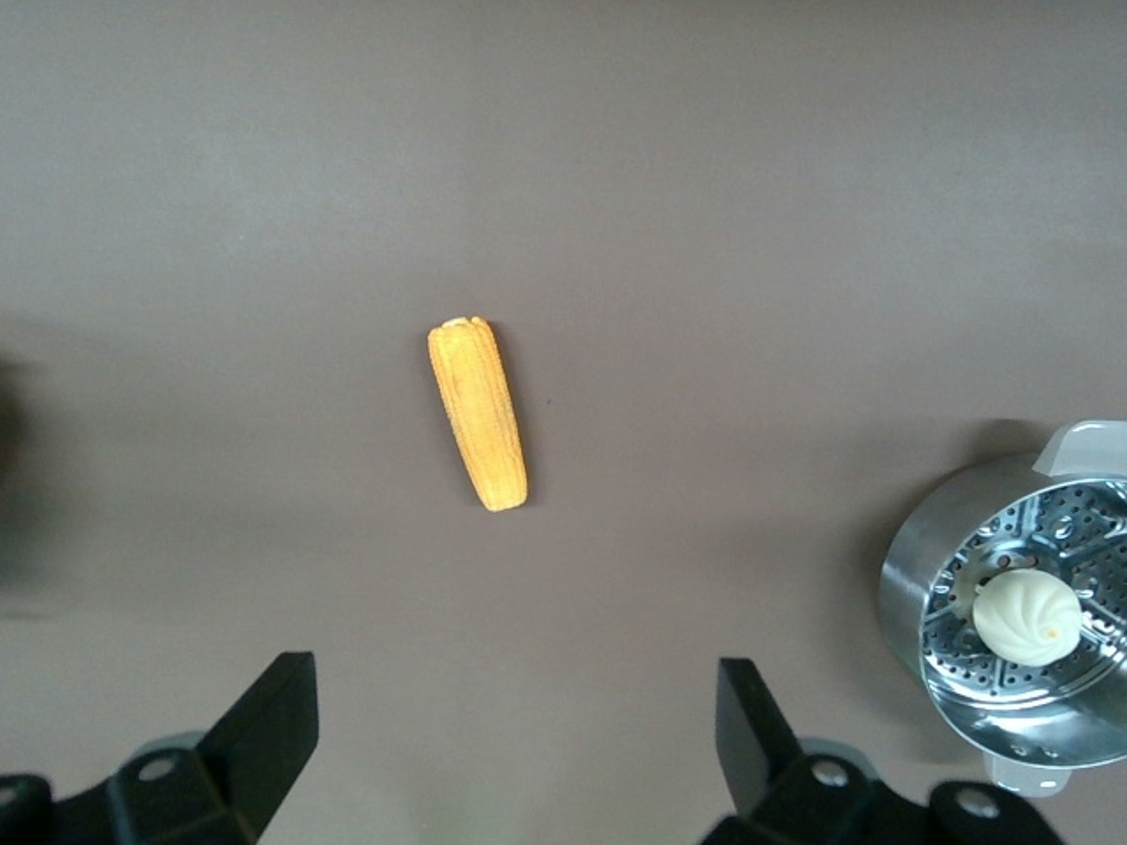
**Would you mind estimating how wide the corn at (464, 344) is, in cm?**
About 4.8 centimetres.

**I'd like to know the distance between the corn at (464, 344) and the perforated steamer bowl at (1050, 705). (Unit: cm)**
It's about 58.3 centimetres.

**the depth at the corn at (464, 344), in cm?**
Close to 51.4 centimetres.

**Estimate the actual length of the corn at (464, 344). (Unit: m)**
Looks like 0.156 metres.

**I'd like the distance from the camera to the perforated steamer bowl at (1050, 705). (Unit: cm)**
Maybe 58.1 centimetres.

